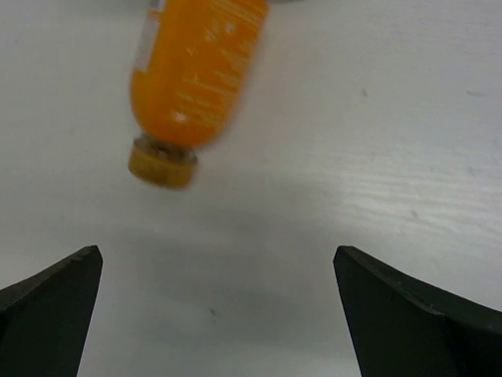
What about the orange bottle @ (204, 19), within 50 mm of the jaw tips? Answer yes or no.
no
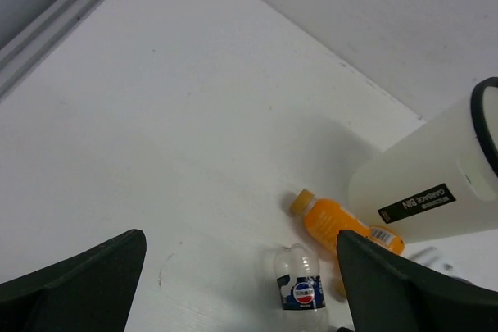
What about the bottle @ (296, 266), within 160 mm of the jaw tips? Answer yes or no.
no
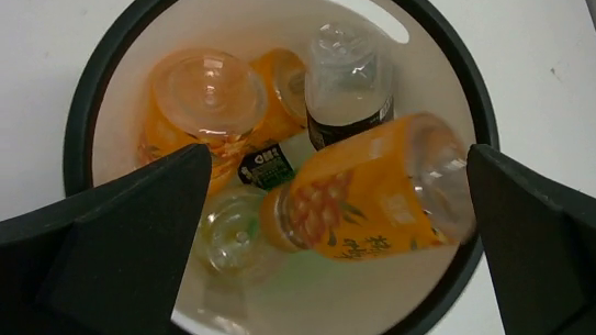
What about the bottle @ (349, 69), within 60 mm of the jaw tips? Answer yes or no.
no
